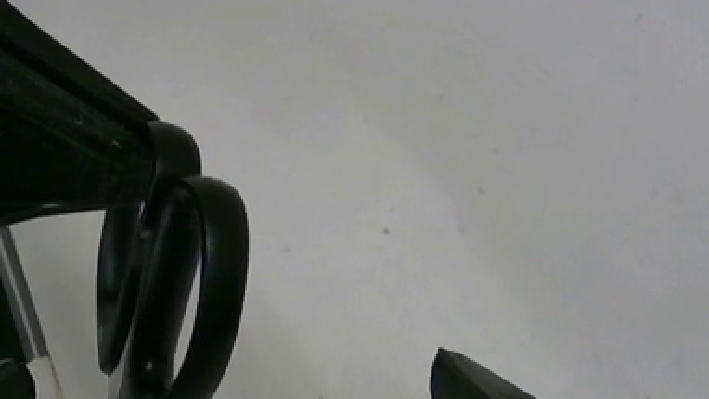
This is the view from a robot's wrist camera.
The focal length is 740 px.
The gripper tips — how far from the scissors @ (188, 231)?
31 mm
